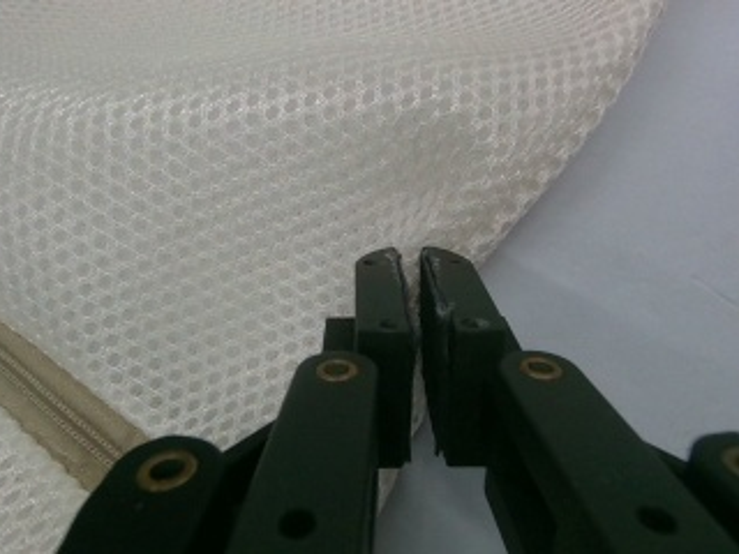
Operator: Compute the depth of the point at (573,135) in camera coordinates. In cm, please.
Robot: It's roughly 10.4 centimetres from the lens.
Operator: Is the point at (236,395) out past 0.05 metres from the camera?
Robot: yes
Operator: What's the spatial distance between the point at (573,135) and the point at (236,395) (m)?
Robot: About 0.088 metres.
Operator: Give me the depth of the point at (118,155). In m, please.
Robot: About 0.111 metres.
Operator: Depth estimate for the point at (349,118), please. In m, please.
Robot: About 0.106 metres.
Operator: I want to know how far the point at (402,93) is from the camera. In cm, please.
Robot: Approximately 10.5 centimetres.
